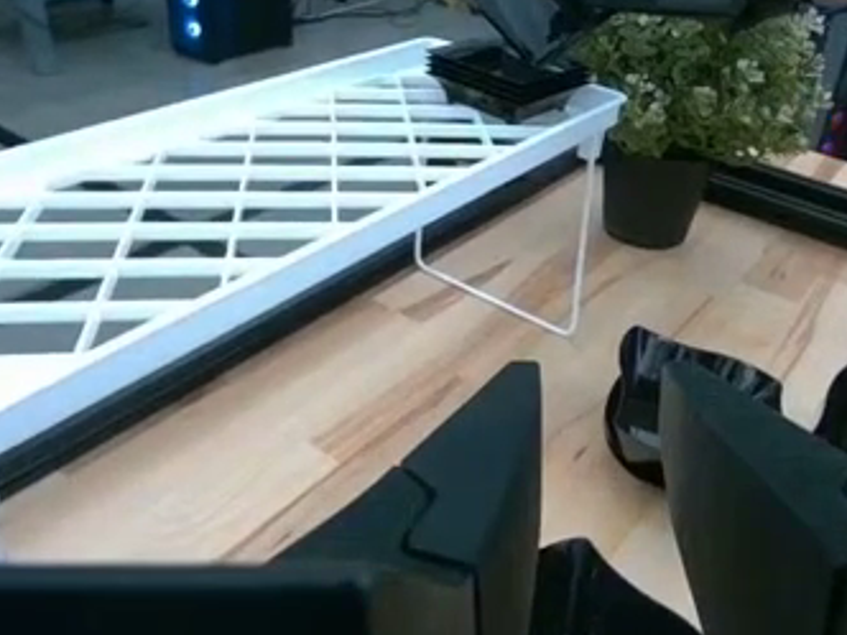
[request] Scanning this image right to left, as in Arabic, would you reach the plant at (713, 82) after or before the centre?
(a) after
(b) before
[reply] (b)
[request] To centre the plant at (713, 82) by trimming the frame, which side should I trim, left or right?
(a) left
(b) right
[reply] (a)
